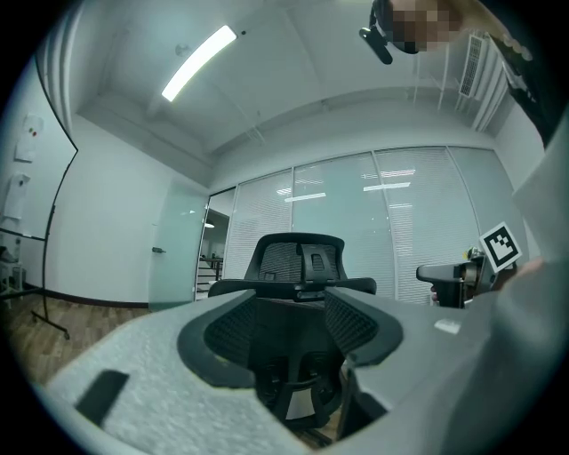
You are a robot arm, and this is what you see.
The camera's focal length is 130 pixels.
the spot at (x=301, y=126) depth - 2.02 m
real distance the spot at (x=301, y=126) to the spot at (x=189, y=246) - 3.07 m
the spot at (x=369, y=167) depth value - 1.37 m
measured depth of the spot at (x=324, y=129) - 1.79 m
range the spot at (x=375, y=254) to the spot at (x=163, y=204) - 3.20 m
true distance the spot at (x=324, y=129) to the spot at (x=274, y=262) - 2.24 m
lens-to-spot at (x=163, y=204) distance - 1.87 m
